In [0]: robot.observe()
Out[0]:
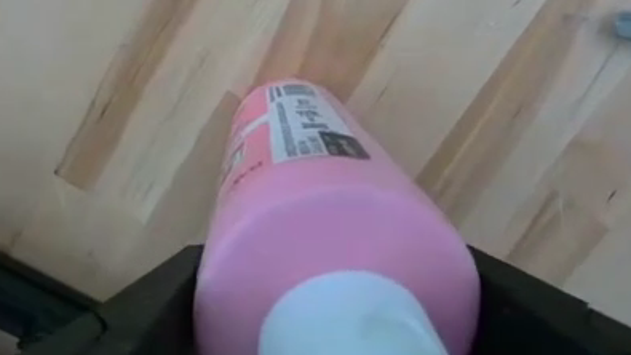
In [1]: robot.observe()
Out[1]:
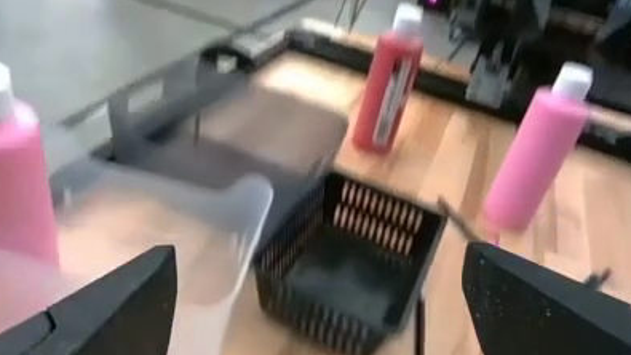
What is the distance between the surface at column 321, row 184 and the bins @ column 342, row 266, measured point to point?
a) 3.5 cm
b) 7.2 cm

b

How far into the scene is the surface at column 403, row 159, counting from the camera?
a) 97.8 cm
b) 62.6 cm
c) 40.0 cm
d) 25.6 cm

b

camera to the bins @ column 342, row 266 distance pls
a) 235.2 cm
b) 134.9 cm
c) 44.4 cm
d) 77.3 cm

c

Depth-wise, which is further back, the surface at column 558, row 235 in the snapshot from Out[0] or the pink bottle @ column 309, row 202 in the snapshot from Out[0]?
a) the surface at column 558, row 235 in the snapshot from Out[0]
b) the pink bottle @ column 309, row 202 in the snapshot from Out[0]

a

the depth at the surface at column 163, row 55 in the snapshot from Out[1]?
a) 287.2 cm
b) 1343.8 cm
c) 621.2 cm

a

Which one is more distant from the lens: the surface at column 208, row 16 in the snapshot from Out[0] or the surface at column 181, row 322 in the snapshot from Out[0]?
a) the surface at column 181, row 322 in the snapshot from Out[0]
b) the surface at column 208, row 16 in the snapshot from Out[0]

b

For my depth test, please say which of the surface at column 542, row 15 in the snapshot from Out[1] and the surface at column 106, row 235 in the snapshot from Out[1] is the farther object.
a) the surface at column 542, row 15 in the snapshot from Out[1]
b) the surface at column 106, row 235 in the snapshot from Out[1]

a

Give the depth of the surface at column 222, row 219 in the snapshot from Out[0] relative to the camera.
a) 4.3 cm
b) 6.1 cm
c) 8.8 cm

c

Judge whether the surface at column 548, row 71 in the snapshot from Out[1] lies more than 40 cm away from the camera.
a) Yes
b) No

a

